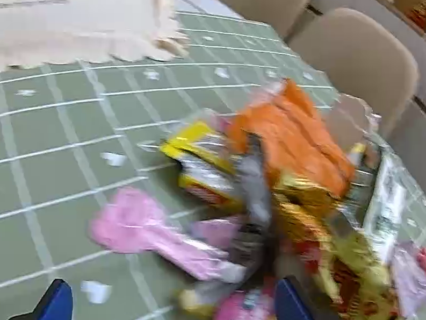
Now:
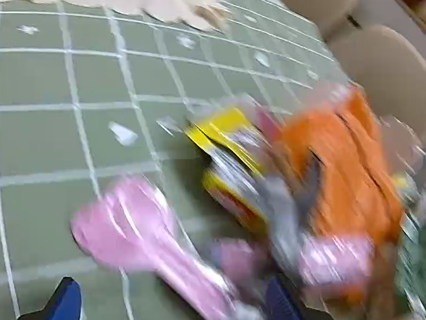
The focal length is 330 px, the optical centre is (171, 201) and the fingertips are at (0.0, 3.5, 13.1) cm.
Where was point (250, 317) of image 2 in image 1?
[233, 268]
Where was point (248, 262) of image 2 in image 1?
[228, 232]
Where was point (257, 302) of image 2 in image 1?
[239, 260]
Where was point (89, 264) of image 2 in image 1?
[105, 253]
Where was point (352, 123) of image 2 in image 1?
[291, 110]
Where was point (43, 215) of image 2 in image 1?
[66, 226]
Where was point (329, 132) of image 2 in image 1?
[270, 121]
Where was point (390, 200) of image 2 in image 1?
[340, 164]
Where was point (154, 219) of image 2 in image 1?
[147, 215]
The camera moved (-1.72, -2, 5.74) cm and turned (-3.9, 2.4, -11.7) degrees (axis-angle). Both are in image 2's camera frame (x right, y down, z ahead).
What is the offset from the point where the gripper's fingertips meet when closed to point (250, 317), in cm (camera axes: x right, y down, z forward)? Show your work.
In image 1: (233, 268)
Lens distortion: significant, but it mostly cancels in the depth
Without the rotation = (233, 268) rotated by (3.9, -2.4, 11.7) degrees = (206, 254)
Parallax in y = 254 - 317 = -63 px
Pixels from centre = 254 - 201 = 53 px
Depth = (focal length × move down - pixels from centre × move ahead) / parallax = (330 × (-2) - 53 × 5.74) / (-63) = (-660 - 304.22) / (-63) = -964.22 / (-63) = 15.3 cm
Right of the camera ≈ 3.9 cm
Down from the camera ≈ 5.7 cm
Offset = (right, down, depth) - fingertips = (3.9, 5.7, 15.3) - (0.0, 3.5, 13.1) = (3.9, 2.2, 2.2) cm
Between the fingers? no
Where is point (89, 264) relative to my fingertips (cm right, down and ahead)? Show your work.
In image 1: (105, 253)
Lens distortion: small
Without the rotation = (105, 253) rotated by (3.9, -2.4, 11.7) degrees = (84, 215)
Parallax in y = 215 - 264 = -49 px
Pixels from centre = 215 - 201 = 14 px
Depth = (focal length × move down - pixels from centre × move ahead) / parallax = (330 × (-2) - 14 × 5.74) / (-49) = (-660 - 80.36) / (-49) = -740.36 / (-49) = 15.1 cm
Right of the camera ≈ -3.9 cm
Down from the camera ≈ 3.0 cm
Offset = (right, down, depth) - fingertips = (-3.9, 3.0, 15.1) - (0.0, 3.5, 13.1) = (-3.9, -0.5, 2.0) cm
Between the fingers? no
